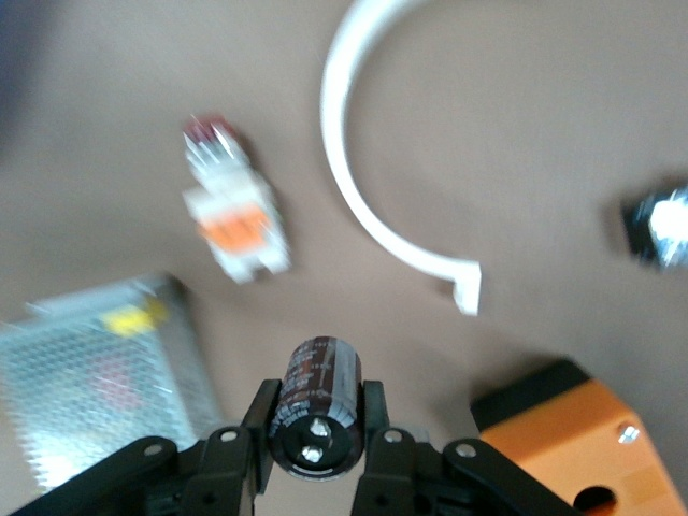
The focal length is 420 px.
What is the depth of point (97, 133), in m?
0.24
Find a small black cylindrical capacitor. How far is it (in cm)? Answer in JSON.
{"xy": [316, 430], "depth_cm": 12.4}
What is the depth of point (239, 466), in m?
0.10
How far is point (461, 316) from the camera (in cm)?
25.1
